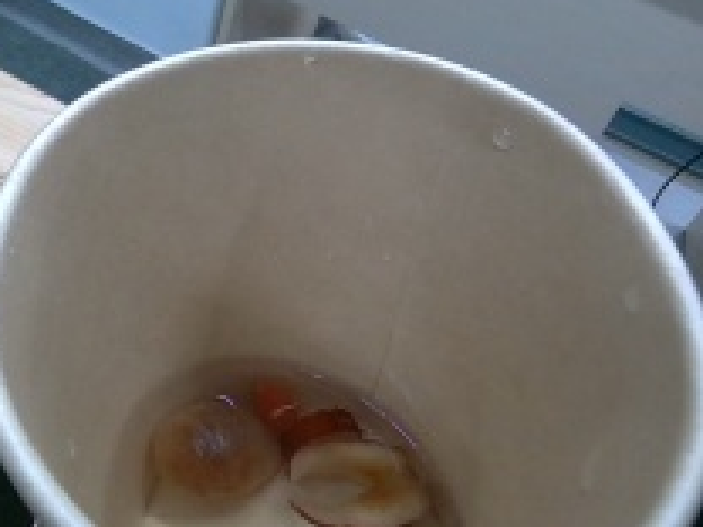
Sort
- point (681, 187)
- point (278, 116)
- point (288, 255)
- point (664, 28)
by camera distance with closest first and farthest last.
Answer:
point (278, 116) → point (288, 255) → point (664, 28) → point (681, 187)

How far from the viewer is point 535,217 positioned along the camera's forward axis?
9.5 cm

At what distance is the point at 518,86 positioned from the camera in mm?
1417

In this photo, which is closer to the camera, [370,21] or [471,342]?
[471,342]

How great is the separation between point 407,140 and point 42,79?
1.643m

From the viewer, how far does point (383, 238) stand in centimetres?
11.5

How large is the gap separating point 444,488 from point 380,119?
0.062 m

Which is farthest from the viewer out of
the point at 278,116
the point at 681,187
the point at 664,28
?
the point at 681,187

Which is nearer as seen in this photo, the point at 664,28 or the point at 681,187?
the point at 664,28

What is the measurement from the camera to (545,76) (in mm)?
1387

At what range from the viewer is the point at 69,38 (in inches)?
65.60

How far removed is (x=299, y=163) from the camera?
106mm

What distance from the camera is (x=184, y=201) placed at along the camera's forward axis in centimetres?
9.9

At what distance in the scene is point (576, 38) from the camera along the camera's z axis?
133.4cm

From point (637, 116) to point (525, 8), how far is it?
27.3 centimetres

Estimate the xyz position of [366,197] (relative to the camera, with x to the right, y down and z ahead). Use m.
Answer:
(0.002, -0.010, 0.110)

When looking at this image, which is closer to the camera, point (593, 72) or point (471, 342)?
point (471, 342)

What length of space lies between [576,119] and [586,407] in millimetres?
1402

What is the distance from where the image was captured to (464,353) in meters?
0.113

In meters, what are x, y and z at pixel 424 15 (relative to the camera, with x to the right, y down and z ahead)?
(0.134, -0.472, 1.412)

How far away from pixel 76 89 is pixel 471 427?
1.620m

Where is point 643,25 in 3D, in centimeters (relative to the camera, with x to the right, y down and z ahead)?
(47.5, -39.5, 128.1)

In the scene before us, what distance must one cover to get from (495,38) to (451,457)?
1.362 m
